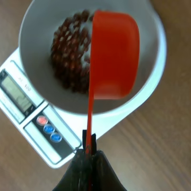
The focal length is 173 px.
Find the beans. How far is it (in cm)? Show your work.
Location: (70, 58)
Edge pixels: (68, 89), (72, 16)
Size in the image = √((72 - 68)² + (89 - 16)²) = 73 px
True size ≈ 7.7 cm
Depth = focal length × true size / size in the image = 173 × 7.7 / 73 = 18.2 cm
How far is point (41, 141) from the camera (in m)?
0.23
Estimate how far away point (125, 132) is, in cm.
23.4
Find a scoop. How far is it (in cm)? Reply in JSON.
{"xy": [114, 56], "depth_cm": 9.9}
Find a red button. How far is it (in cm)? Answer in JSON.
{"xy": [42, 121], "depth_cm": 22.7}
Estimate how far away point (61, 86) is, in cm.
17.9
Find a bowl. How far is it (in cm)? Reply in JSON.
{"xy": [30, 32], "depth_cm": 15.7}
